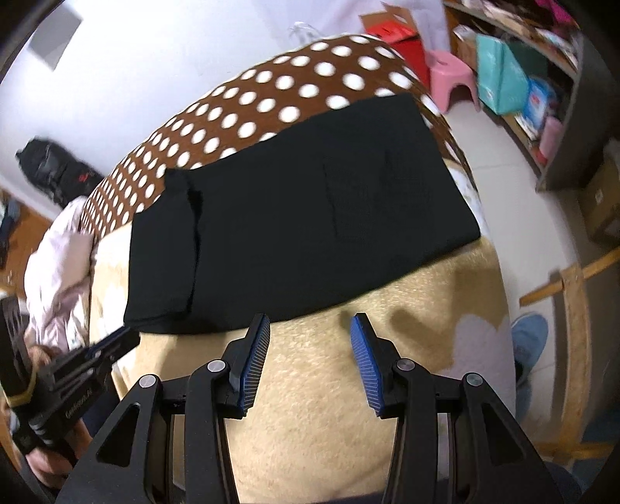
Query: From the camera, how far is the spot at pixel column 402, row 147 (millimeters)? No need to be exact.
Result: Estimated at 182mm.
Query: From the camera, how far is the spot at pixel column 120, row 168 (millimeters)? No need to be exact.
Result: Estimated at 435mm.
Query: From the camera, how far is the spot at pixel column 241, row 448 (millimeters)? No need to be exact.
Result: Estimated at 167mm.
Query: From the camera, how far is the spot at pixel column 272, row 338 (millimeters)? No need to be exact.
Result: Estimated at 196mm.
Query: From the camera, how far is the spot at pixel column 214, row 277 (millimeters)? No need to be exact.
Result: Estimated at 232mm.
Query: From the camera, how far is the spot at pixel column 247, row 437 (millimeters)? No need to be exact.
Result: Estimated at 169mm.
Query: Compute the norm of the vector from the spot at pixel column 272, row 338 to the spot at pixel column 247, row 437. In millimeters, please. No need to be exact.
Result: Looks like 101mm.
